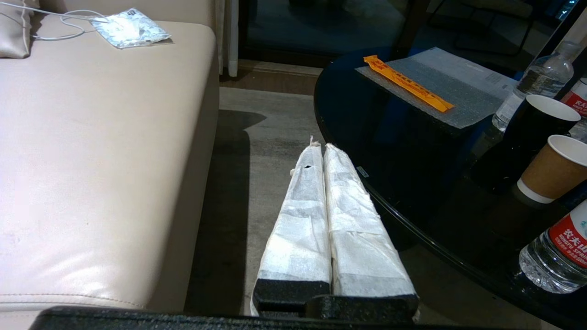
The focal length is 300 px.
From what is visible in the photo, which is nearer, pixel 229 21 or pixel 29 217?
pixel 29 217

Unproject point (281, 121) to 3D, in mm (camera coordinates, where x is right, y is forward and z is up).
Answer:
(-53, 1318, 219)

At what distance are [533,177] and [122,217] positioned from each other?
622 millimetres

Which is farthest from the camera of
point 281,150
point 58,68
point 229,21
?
point 229,21

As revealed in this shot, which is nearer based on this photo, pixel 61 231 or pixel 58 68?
pixel 61 231

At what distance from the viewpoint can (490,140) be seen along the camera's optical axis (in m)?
0.625

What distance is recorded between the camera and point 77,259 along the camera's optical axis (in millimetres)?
321

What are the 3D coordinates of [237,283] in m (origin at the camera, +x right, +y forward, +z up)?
(-0.142, 0.763, -0.288)

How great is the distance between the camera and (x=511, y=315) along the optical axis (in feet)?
2.660

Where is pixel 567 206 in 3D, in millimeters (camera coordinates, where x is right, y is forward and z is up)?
(473, 507, -60)

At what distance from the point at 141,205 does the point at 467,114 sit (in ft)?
2.300

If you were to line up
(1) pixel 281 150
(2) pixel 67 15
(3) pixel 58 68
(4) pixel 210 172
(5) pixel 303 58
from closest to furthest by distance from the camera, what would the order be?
1. (3) pixel 58 68
2. (2) pixel 67 15
3. (4) pixel 210 172
4. (1) pixel 281 150
5. (5) pixel 303 58

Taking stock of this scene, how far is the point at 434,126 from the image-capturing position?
2.075ft

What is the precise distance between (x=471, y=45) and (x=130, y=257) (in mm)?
2118

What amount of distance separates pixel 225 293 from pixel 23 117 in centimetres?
54.1

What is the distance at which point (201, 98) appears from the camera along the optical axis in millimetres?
595

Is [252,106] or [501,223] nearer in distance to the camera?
[501,223]

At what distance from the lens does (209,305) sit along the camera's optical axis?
712 mm

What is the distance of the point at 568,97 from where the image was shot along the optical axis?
649 millimetres

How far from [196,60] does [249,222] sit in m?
0.476

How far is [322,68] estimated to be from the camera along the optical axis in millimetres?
1770

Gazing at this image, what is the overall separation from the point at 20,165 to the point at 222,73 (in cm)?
124.7

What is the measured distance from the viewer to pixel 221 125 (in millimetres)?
1235
